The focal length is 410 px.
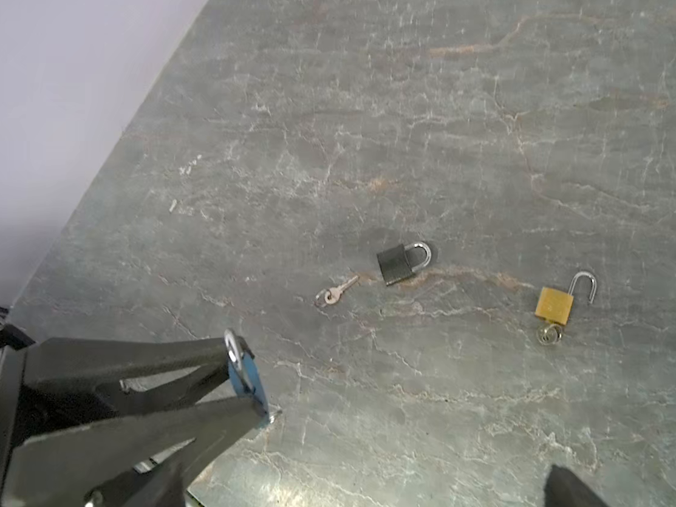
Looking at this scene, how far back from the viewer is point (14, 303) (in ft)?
2.10

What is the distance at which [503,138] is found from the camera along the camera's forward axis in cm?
40.4

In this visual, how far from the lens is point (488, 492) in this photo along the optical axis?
0.31 metres

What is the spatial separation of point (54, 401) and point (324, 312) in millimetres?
264

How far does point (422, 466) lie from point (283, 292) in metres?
0.21

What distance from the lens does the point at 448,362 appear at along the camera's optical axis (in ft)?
1.15

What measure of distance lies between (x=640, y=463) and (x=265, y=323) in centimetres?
33.8

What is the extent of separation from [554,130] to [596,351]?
200mm

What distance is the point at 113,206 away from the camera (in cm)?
58.3

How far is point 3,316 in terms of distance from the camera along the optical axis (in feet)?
1.98

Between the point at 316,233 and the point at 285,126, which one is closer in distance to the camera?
the point at 316,233

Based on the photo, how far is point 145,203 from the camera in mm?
561

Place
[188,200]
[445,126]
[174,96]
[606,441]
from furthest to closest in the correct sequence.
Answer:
[174,96]
[188,200]
[445,126]
[606,441]

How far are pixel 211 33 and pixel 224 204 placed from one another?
292 millimetres

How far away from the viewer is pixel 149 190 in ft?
1.86

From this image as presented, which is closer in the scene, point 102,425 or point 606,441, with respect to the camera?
point 102,425

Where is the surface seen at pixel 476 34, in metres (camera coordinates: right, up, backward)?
(0.160, 0.234, -0.460)

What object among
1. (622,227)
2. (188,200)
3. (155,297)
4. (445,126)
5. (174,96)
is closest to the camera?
(622,227)

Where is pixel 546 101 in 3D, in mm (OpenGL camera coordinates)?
(212, 143, -401)

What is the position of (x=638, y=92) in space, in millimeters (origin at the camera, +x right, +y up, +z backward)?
(285, 142, -370)

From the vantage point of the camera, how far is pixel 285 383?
15.78 inches

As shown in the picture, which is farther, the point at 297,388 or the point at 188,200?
the point at 188,200

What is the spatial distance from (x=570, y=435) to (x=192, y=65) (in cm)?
64.3
